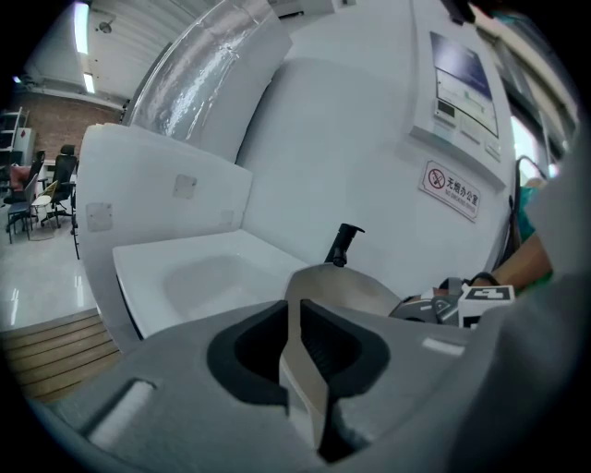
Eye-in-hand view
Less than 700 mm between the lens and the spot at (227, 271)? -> yes
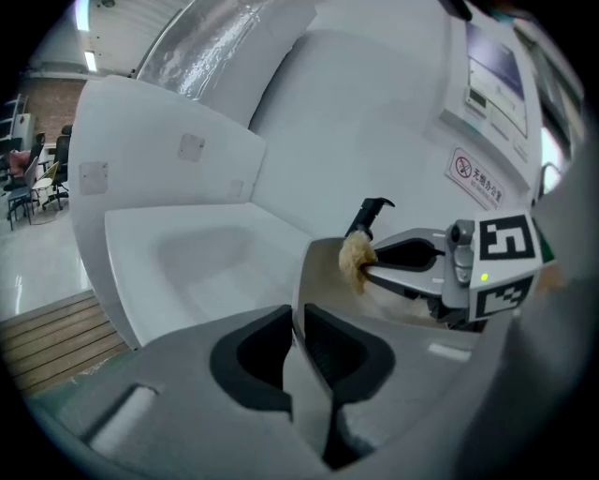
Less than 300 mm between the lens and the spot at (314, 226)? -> no
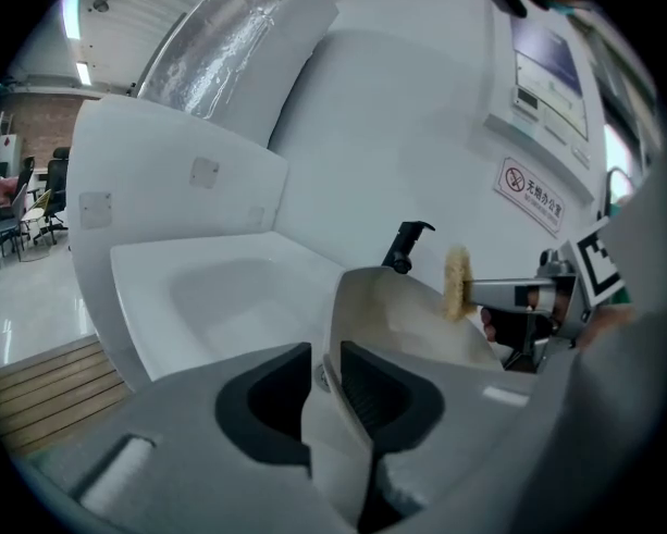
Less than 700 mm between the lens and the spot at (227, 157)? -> yes
